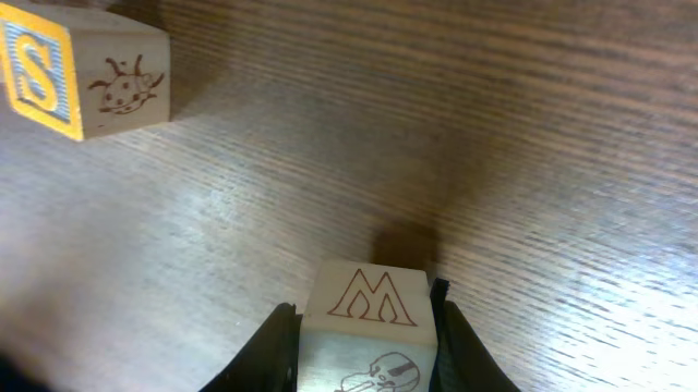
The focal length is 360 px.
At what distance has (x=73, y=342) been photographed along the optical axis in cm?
22.6

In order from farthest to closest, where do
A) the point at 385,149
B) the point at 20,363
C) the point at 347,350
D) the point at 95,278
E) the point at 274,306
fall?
the point at 20,363 → the point at 95,278 → the point at 274,306 → the point at 385,149 → the point at 347,350

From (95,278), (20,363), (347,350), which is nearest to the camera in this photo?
(347,350)

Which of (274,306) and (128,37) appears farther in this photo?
(274,306)

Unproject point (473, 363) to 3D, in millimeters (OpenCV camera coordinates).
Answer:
(24, 31, 65)

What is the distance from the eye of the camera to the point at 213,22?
4.13 inches

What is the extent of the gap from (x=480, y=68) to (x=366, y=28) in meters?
0.030

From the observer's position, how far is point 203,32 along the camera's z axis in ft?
0.352

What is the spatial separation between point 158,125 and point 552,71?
0.125 m

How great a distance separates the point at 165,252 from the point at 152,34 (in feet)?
0.295

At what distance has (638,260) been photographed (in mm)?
83

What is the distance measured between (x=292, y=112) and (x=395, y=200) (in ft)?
0.131

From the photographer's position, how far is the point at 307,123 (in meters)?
0.105

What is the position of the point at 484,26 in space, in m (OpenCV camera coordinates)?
(0.031, -0.038, 0.079)

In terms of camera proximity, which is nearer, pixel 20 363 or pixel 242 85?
pixel 242 85

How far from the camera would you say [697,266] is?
7.9cm

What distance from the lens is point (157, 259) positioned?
6.22 inches

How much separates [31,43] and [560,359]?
16.8 cm

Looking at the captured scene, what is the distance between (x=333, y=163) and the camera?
0.347 feet

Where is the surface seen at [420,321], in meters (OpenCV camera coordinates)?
(0.017, 0.029, 0.080)

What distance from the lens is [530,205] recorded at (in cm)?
8.8

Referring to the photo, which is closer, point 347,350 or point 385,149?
point 347,350

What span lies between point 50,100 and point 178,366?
0.477ft
